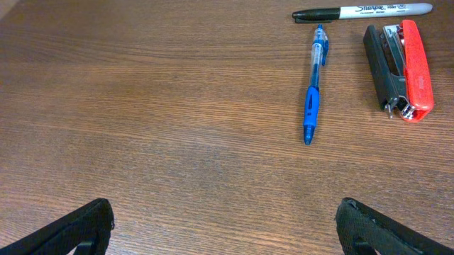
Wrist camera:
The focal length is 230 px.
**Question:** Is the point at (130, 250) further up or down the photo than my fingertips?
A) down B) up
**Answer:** A

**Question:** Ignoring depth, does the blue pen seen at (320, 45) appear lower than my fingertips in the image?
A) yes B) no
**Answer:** B

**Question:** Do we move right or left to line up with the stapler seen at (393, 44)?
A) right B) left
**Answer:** A

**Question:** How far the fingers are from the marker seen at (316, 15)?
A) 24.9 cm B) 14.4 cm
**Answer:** A

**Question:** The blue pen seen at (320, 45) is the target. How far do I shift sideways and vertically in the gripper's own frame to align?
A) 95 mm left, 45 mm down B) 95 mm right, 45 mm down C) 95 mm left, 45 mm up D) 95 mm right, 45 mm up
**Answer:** D

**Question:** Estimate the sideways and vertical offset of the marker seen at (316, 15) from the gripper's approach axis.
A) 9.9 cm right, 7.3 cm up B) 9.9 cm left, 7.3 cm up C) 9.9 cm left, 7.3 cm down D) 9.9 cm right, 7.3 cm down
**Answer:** A

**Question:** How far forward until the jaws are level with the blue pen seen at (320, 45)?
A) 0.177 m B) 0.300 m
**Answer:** A

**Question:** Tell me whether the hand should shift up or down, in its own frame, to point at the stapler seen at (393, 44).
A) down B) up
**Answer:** B

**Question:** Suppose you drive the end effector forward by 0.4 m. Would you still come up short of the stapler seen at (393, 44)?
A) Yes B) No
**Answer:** B

